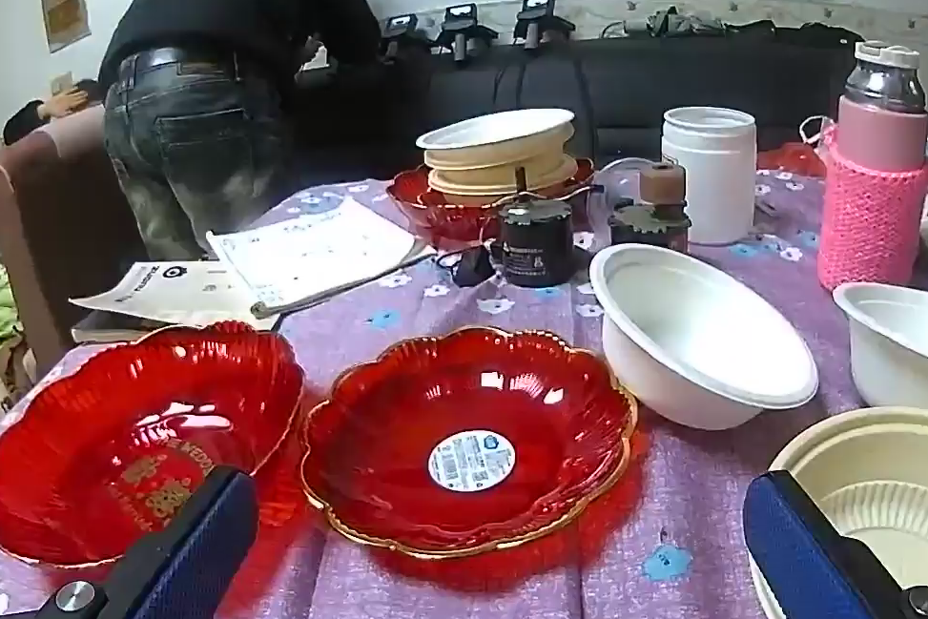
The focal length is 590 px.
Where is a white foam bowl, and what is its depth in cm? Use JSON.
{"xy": [695, 343], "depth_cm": 32.5}
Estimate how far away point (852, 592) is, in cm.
6.7
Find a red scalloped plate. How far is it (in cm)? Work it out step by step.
Pixel: (467, 443)
Edge pixels: (302, 475), (637, 409)
Span in the image = √((637 − 302)² + (475 − 409)²) = 341 px
Physical span ≈ 15.6 cm
Distance from the camera = focal length × physical span ÷ span in the image = 590 × 15.6 ÷ 341 = 27.0 cm
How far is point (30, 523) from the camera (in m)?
0.217
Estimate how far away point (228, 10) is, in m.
0.784
